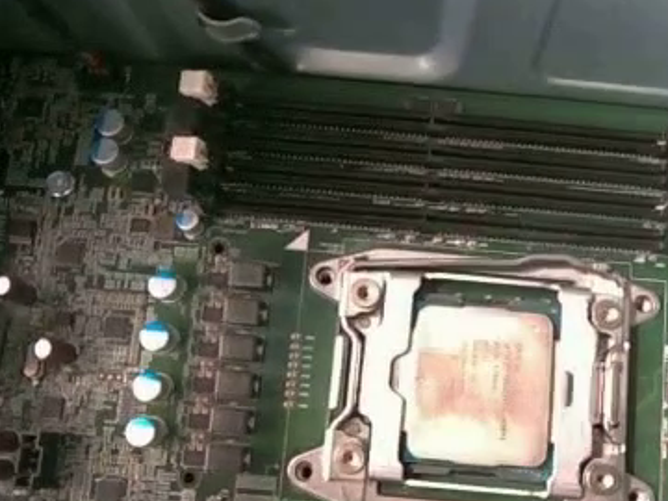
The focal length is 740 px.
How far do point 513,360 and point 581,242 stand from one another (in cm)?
4.3

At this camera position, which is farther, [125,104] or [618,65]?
[125,104]

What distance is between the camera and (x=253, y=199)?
22.2cm

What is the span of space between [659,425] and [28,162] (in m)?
0.20

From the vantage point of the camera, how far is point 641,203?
0.21 metres

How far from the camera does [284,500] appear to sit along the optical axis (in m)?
0.20

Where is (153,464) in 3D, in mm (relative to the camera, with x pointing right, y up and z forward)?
(-50, -60, 209)

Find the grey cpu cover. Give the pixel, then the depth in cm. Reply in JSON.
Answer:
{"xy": [583, 312], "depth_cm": 20.2}

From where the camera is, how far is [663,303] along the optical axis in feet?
0.68

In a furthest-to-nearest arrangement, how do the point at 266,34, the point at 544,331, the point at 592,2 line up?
1. the point at 266,34
2. the point at 544,331
3. the point at 592,2

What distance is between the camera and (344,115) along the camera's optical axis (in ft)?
0.74

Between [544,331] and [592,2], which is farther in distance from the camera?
[544,331]

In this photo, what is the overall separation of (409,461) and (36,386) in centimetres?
10.8

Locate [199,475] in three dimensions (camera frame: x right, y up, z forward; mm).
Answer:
(-37, -63, 207)

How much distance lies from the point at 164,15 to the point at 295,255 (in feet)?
0.25

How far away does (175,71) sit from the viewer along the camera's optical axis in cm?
23.7

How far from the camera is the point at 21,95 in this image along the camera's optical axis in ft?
0.79

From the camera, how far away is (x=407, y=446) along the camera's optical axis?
19.7 centimetres
